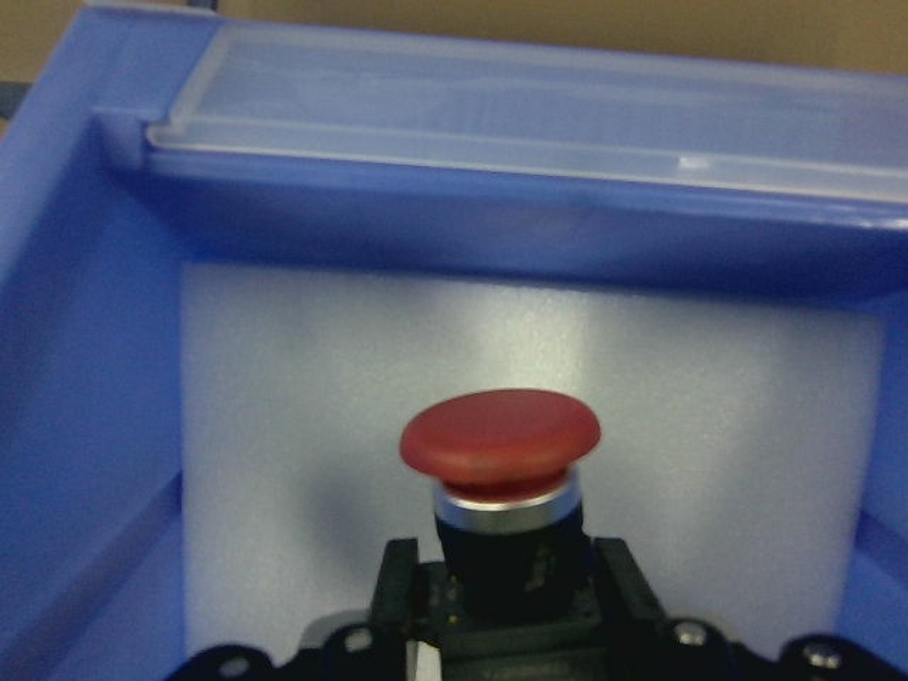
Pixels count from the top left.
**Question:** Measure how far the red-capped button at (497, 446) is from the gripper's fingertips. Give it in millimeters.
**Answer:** 47 mm in a straight line.

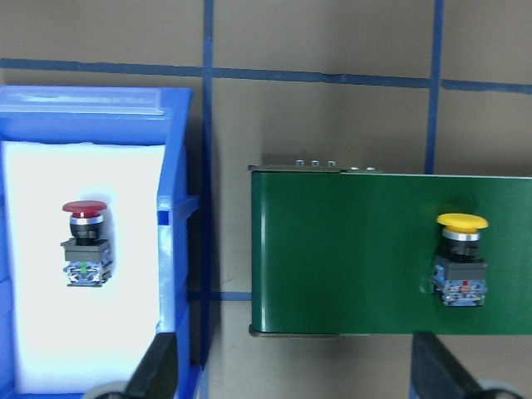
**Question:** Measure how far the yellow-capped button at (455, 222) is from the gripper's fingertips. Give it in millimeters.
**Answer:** 241 mm in a straight line.

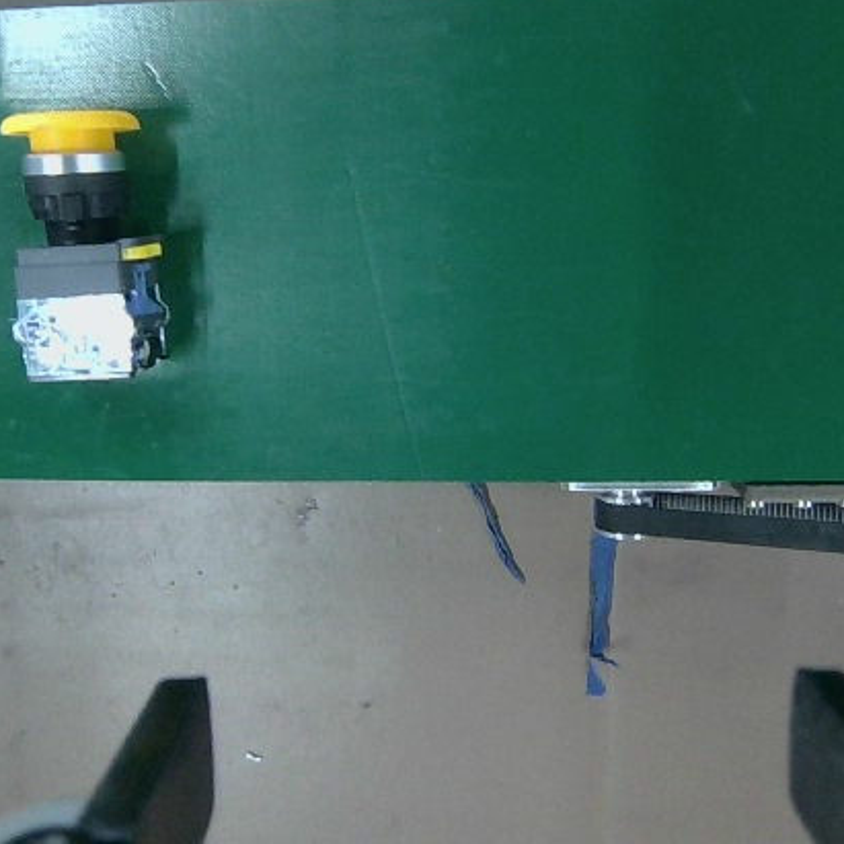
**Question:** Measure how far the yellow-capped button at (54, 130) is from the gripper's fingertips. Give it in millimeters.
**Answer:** 212 mm in a straight line.

